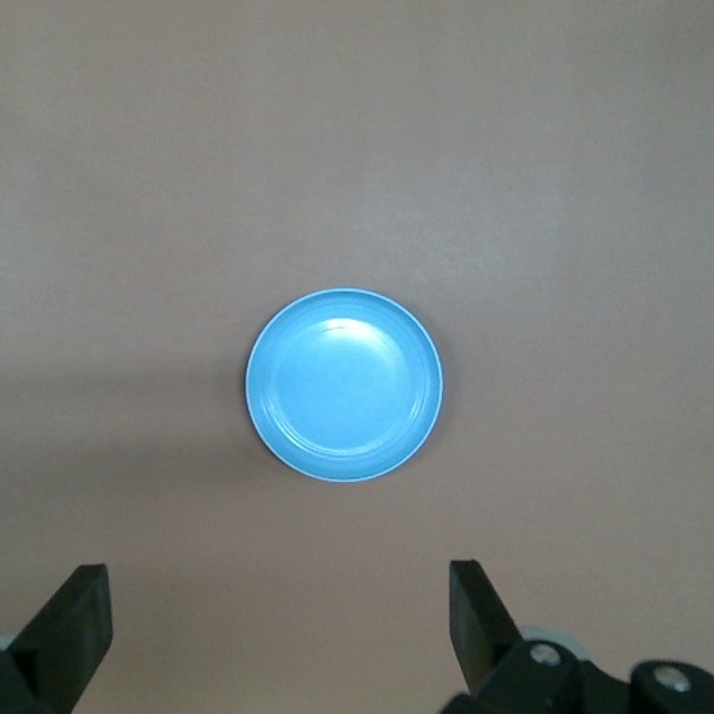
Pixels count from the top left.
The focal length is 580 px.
Check whether the blue plate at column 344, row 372 sits less than 60 cm away from the jaw tips. Answer: Yes
